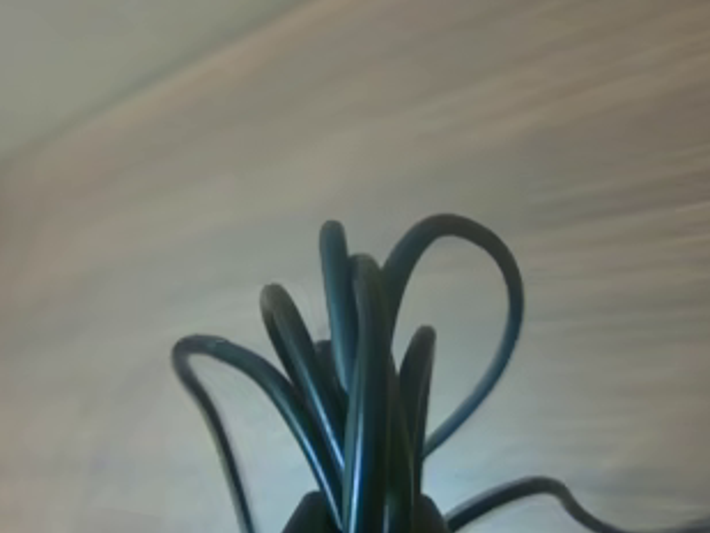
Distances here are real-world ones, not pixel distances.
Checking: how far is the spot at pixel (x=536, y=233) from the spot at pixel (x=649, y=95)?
It's about 6.9 centimetres.
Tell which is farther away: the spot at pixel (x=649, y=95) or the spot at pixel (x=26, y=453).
That's the spot at pixel (x=26, y=453).
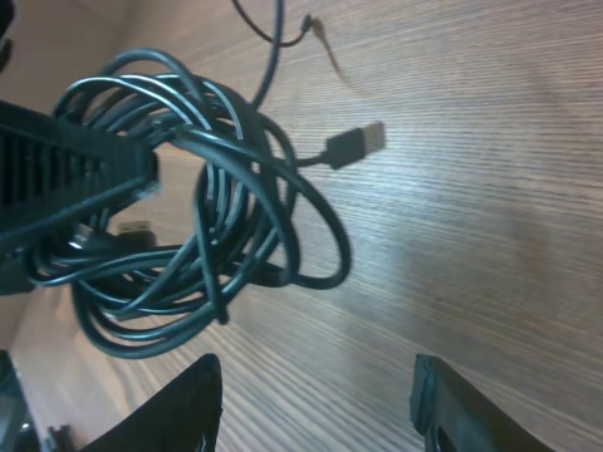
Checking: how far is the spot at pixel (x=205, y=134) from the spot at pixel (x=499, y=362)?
It's about 15.7 centimetres.
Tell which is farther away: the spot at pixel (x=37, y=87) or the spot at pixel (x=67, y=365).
That's the spot at pixel (x=37, y=87).
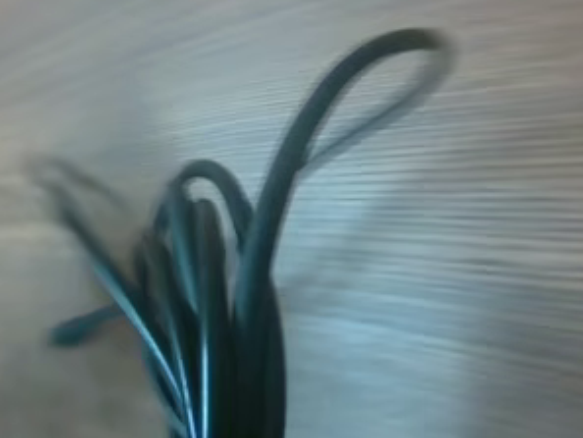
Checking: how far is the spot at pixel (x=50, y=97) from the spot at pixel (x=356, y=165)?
It's about 24.2 centimetres.
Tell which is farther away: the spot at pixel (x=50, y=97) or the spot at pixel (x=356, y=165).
That's the spot at pixel (x=50, y=97).
